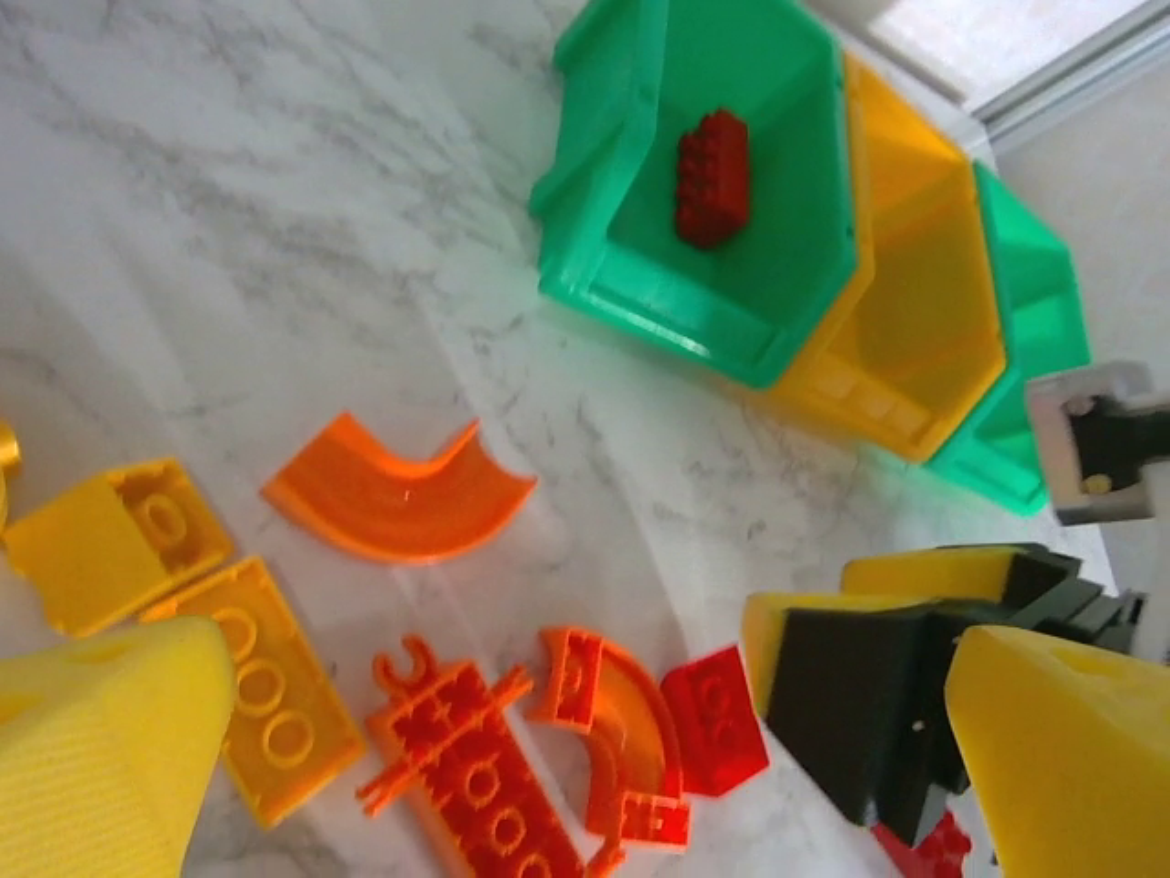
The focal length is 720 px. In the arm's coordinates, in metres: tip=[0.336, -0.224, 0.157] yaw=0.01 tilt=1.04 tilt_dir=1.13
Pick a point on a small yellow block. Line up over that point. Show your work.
Small yellow block: pixel (295, 739)
Spot straight below the gripper: (303, 681)
Offset right in the picture ≈ 0.000 m
Offset up in the picture ≈ -0.015 m
Picture right, in the arm's axes = (cos(yaw), sin(yaw)) = (cos(0.01), sin(0.01)) = (1.000, 0.010)
Picture up, in the arm's axes = (-sin(yaw), cos(yaw)) = (-0.010, 1.000)
Move = offset right × picture right + offset up × picture up = 0.000 × (1.000, 0.010) + (-0.015) × (-0.010, 1.000) = (0.000, -0.015) m
Target = tip + move = (0.336, -0.224) + (0.000, -0.015) = (0.336, -0.239) m
Length of the move = √(0.000² + (-0.015)²) = 0.015 m
Already lined up (within 0.02 m)? 0.015 < 0.02, so yes
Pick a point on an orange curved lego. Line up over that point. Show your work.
Orange curved lego: pixel (384, 507)
Spot straight below the gripper: (303, 681)
Offset right in the picture ≈ 0.017 m
Offset up in the picture ≈ 0.052 m
Picture right, in the arm's axes = (cos(yaw), sin(yaw)) = (cos(0.01), sin(0.01)) = (1.000, 0.010)
Picture up, in the arm's axes = (-sin(yaw), cos(yaw)) = (-0.010, 1.000)
Move = offset right × picture right + offset up × picture up = 0.017 × (1.000, 0.010) + 0.052 × (-0.010, 1.000) = (0.016, 0.052) m
Target = tip + move = (0.336, -0.224) + (0.016, 0.052) = (0.352, -0.172) m
Length of the move = √(0.016² + 0.052²) = 0.054 m
Already lined up (within 0.02 m)? 0.054 ≥ 0.02, so no
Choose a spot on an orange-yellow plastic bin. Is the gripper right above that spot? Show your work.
Orange-yellow plastic bin: pixel (900, 361)
Spot straight below the gripper: (303, 681)
Offset right in the picture ≈ 0.296 m
Offset up in the picture ≈ 0.182 m
Picture right, in the arm's axes = (cos(yaw), sin(yaw)) = (cos(0.01), sin(0.01)) = (1.000, 0.010)
Picture up, in the arm's axes = (-sin(yaw), cos(yaw)) = (-0.010, 1.000)
Move = offset right × picture right + offset up × picture up = 0.296 × (1.000, 0.010) + 0.182 × (-0.010, 1.000) = (0.294, 0.185) m
Target = tip + move = (0.336, -0.224) + (0.294, 0.185) = (0.630, -0.039) m
Length of the move = √(0.294² + 0.185²) = 0.347 m
Lined up (within 0.02 m)? 0.347 ≥ 0.02, so no
